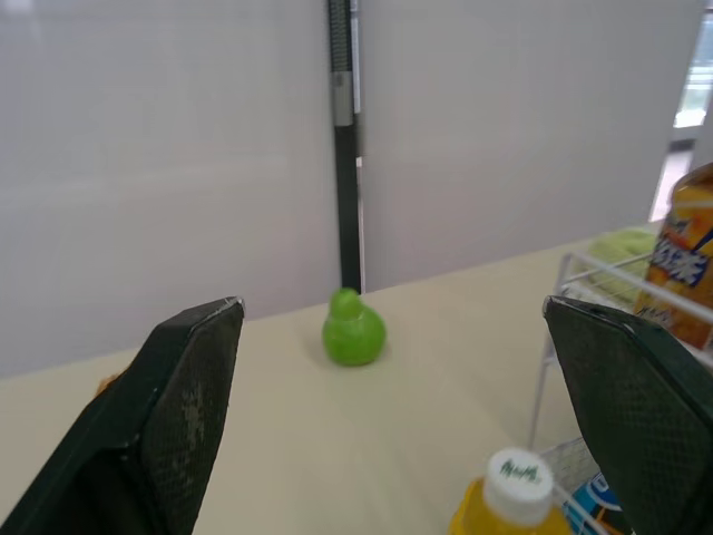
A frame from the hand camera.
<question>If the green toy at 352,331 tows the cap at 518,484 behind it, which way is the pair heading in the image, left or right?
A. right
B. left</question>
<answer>B</answer>
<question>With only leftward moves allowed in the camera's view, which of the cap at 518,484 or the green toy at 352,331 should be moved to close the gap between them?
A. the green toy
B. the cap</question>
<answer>B</answer>
